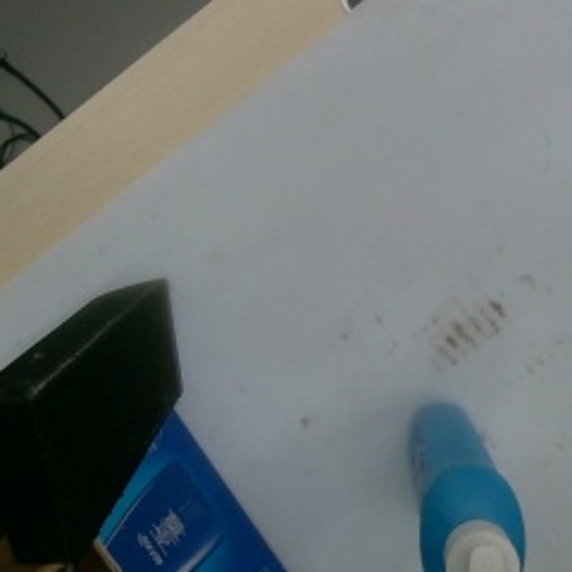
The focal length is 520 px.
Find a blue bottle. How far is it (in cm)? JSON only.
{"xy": [473, 542], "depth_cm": 22.8}
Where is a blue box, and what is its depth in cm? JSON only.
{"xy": [177, 527], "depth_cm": 34.3}
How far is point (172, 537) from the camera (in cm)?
34.4
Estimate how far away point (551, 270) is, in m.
0.415
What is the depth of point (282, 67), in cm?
43.0
